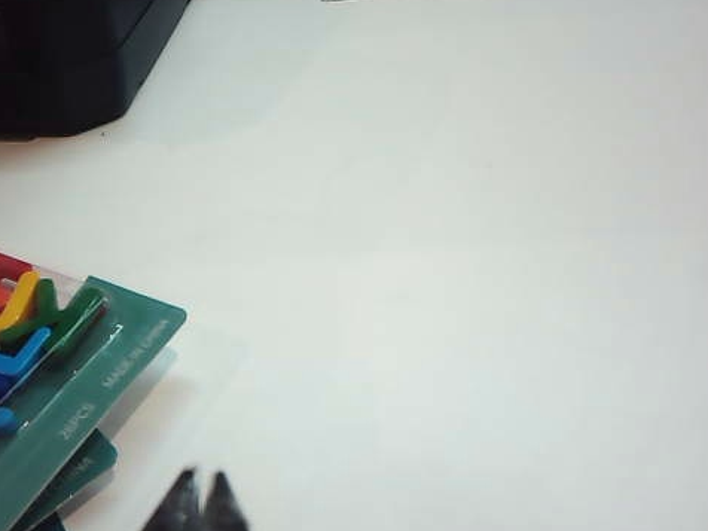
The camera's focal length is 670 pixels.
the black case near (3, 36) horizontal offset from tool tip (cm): 13.9 to the left
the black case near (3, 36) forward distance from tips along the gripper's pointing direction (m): 0.312
